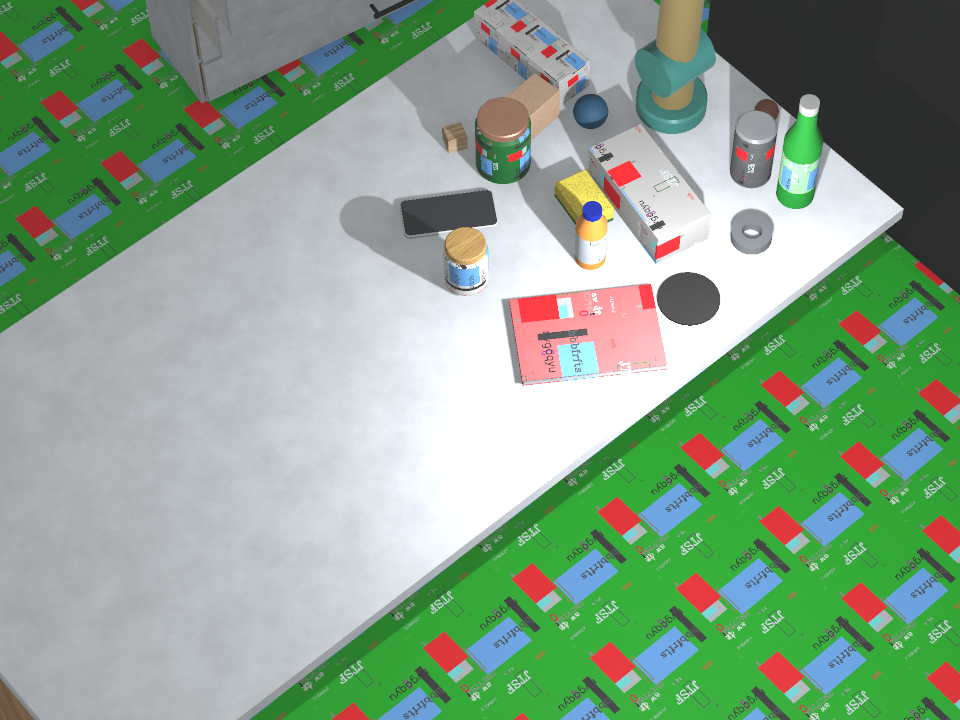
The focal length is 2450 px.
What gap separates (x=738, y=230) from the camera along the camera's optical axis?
3833 millimetres

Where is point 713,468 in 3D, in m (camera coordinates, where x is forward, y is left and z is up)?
(4.376, -0.416, -0.193)

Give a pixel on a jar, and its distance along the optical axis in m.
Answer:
[503, 140], 3.814 m

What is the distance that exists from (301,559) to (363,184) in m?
0.680

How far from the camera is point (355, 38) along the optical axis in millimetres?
4927

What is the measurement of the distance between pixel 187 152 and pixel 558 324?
4.214 ft

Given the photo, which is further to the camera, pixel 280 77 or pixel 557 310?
pixel 280 77

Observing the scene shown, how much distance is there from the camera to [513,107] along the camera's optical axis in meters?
3.839

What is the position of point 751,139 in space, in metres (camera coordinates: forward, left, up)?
(3.800, -0.420, 0.341)

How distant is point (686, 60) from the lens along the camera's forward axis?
3.843m

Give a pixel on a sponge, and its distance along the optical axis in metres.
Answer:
(580, 194), 3.857 metres

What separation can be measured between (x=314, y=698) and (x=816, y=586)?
0.886m

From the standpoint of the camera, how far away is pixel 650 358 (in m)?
3.713

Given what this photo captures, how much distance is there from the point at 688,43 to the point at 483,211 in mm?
414

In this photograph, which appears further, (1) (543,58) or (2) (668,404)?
(2) (668,404)

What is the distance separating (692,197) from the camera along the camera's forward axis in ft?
12.496

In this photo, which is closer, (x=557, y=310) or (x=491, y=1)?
(x=557, y=310)

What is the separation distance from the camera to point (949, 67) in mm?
4180

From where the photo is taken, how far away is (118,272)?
3.825m
